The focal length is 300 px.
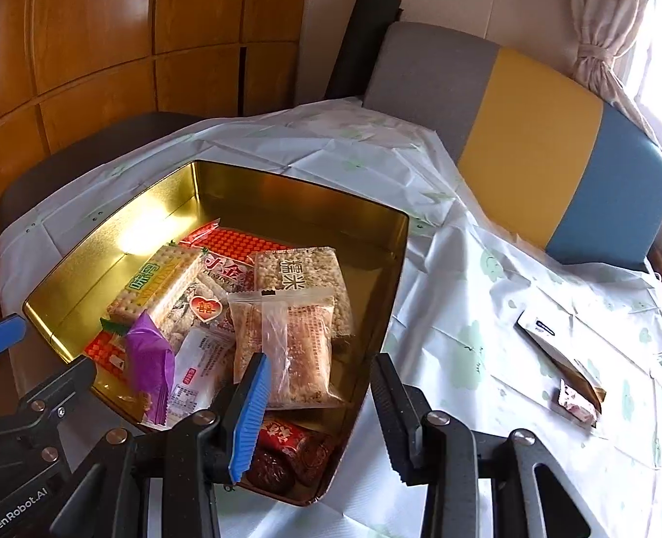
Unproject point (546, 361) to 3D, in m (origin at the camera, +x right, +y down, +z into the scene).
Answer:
(0.239, 0.098, 0.257)

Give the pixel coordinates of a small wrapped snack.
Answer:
(576, 401)

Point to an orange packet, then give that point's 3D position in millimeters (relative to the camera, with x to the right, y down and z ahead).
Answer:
(239, 242), at (-94, -27, 300)

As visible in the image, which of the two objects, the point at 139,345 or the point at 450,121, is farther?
the point at 450,121

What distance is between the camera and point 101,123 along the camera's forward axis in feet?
1.963

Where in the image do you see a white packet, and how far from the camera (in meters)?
(197, 374), 0.171 meters

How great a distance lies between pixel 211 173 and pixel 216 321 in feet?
0.682

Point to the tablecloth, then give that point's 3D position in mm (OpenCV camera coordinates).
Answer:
(473, 320), at (135, 48, 258)

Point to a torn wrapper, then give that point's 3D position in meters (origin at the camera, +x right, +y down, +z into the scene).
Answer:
(556, 345), at (0.256, 0.082, 0.260)

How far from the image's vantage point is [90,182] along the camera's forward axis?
37.4 cm

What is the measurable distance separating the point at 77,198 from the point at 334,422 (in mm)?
485

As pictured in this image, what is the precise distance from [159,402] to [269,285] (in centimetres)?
12.6

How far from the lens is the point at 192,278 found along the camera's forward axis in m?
0.233

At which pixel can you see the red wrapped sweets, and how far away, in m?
(288, 438), 0.159 m

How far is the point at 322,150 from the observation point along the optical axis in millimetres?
497

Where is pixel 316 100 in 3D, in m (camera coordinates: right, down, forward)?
(-0.062, -0.811, 1.284)

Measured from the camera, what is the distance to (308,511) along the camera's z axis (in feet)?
0.471

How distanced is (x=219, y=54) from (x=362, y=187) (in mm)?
885

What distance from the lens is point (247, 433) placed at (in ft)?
0.250

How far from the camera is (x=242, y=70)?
0.959 meters

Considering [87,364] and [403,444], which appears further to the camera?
[87,364]

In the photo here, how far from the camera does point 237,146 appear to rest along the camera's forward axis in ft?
1.572

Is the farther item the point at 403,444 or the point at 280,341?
the point at 280,341
